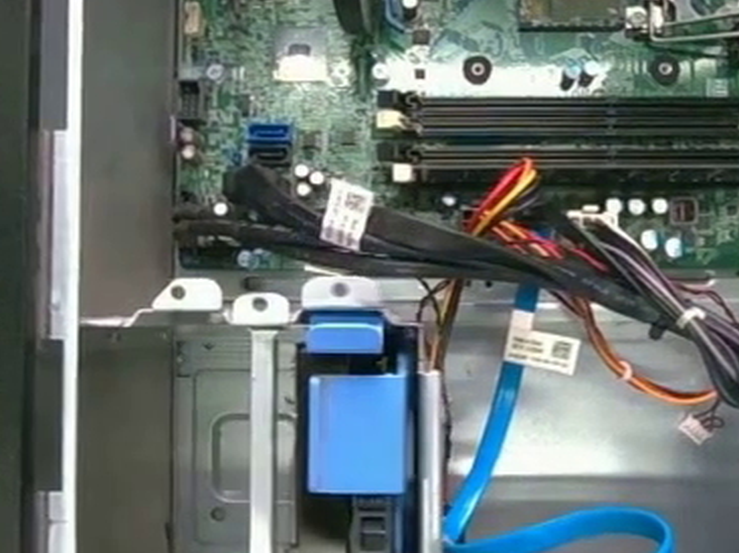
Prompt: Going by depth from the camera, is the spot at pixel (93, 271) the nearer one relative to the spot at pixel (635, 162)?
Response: Yes.

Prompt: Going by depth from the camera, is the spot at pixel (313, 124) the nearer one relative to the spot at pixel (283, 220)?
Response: No.

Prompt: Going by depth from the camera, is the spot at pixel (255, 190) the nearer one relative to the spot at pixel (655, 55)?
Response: Yes.

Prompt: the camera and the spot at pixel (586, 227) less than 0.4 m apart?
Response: Yes.

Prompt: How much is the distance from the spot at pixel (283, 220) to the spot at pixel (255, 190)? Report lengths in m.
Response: 0.016 m.

